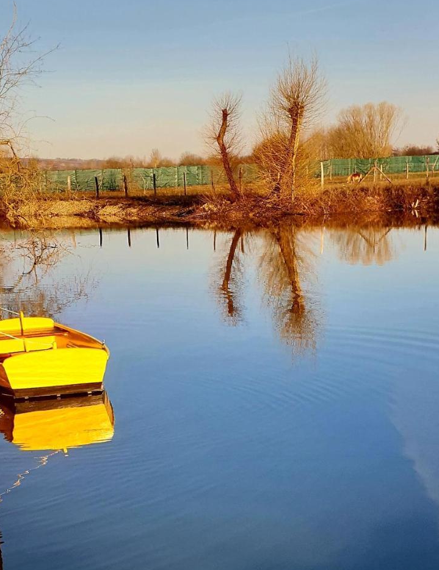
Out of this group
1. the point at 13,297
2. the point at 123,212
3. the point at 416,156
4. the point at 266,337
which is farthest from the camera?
the point at 416,156

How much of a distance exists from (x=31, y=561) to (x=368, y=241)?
18551mm

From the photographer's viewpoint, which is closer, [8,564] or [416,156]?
[8,564]

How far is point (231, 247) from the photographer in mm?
23680

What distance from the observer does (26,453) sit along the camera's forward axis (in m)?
7.77

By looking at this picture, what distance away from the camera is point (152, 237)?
28001 mm

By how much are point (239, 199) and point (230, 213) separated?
35.1 inches

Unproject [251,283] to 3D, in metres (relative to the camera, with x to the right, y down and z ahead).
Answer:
(0.74, -0.05, 16.99)

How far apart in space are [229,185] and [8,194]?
675 inches

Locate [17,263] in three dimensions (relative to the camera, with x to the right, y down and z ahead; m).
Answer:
(-6.21, -0.68, 21.92)

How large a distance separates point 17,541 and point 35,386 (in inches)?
133

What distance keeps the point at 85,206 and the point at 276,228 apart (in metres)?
15.4

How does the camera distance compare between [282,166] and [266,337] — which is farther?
[282,166]

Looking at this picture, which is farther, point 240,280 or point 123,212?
point 123,212

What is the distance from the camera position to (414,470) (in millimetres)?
7053

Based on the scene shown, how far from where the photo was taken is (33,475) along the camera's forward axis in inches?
282

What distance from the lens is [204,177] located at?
4899 centimetres

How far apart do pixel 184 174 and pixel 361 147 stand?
38.5 ft

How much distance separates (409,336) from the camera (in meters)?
11.5

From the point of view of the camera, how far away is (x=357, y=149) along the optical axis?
47.2 metres

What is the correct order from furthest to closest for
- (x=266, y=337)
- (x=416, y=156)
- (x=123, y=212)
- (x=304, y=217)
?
1. (x=416, y=156)
2. (x=123, y=212)
3. (x=304, y=217)
4. (x=266, y=337)

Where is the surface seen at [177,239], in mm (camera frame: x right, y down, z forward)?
(-1578, -1721, 26904)

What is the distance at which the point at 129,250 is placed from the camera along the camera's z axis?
24001 mm
